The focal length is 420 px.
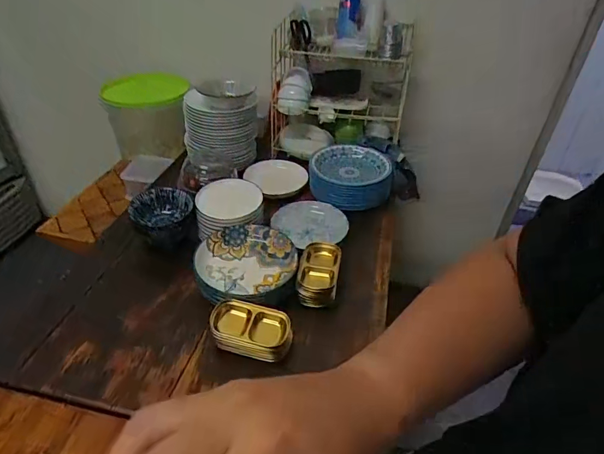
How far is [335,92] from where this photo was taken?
1.751 metres

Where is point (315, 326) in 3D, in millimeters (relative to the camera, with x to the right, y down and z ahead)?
(29, 207, 864)

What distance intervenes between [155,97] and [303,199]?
65.8 centimetres

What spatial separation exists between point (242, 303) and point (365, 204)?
1.862 feet

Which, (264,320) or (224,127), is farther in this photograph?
(224,127)

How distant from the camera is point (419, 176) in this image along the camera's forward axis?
1.383 meters

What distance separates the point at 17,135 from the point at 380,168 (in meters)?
1.778

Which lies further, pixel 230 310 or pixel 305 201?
pixel 305 201

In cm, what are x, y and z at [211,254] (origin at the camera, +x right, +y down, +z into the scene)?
(-21.3, 6.4, 97.9)

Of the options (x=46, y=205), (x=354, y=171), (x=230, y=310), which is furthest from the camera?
(x=46, y=205)

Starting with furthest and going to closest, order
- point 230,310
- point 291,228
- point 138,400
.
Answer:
point 291,228, point 230,310, point 138,400

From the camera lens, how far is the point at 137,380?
31.63 inches

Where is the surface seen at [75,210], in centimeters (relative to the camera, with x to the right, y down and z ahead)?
(-72.5, -5.1, 132.7)

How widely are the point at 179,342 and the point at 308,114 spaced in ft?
2.710

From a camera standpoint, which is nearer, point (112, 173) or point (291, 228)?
point (291, 228)

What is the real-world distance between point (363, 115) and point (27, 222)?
1790 mm

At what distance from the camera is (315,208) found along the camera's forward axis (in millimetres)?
1164

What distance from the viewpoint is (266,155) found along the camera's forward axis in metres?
1.495

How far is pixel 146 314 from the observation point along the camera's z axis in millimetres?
920

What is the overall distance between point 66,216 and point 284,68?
32.92 inches

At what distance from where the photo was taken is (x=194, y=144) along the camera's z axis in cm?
143.2

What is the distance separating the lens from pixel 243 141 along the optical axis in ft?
4.717

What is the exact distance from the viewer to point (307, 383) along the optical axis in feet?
0.754
